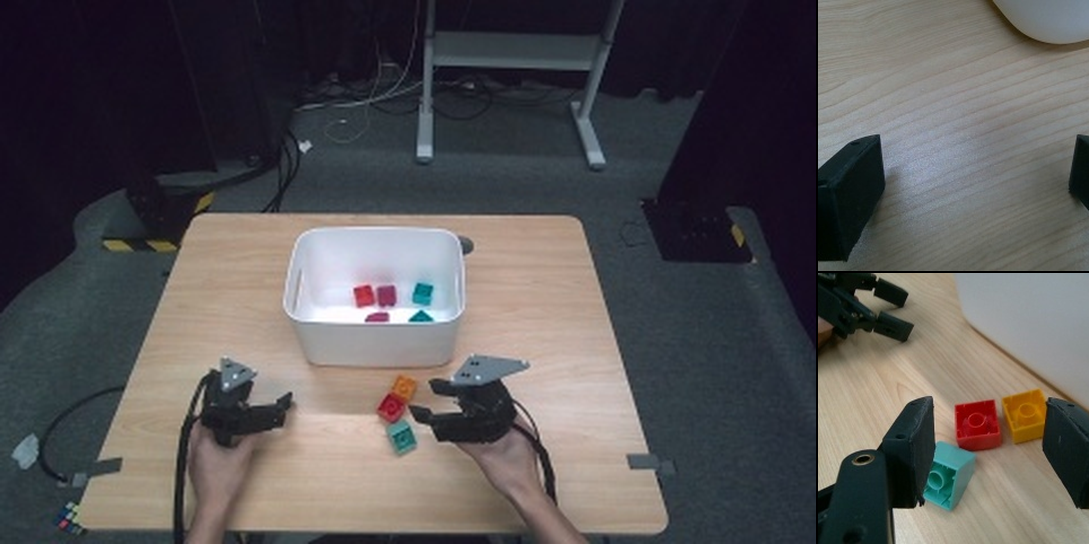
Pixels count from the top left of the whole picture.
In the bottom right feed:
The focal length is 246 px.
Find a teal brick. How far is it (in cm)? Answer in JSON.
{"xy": [950, 474], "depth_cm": 16.7}
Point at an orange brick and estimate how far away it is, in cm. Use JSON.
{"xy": [1024, 414], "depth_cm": 18.8}
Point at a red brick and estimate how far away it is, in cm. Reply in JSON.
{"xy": [976, 423], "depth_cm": 18.9}
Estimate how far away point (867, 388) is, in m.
0.25
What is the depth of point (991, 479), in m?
0.18
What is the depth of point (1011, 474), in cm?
17.8
